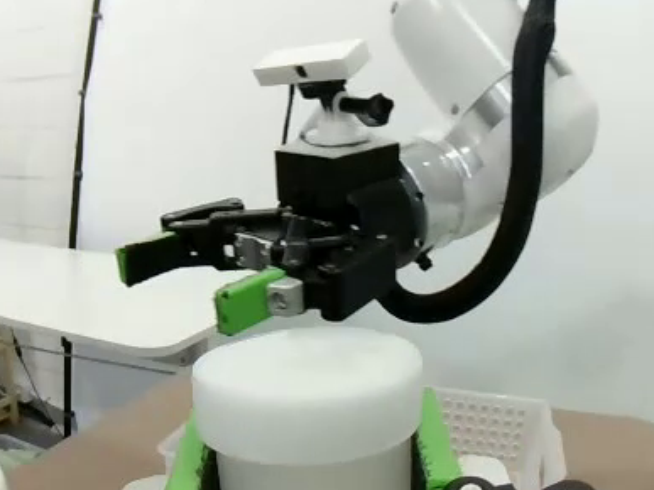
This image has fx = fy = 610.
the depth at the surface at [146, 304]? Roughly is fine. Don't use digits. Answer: one hundred fourteen centimetres
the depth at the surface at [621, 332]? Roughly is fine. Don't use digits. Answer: one hundred thirty-two centimetres
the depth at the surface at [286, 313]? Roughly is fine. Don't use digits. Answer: twenty-nine centimetres
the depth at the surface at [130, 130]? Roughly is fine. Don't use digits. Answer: one hundred eighty-eight centimetres
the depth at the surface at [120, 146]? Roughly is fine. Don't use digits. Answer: one hundred ninety centimetres
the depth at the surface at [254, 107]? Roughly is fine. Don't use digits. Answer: one hundred seventy centimetres
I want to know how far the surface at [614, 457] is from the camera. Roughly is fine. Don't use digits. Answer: fifty-nine centimetres
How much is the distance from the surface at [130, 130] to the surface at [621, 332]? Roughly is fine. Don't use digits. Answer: one hundred fifty-four centimetres
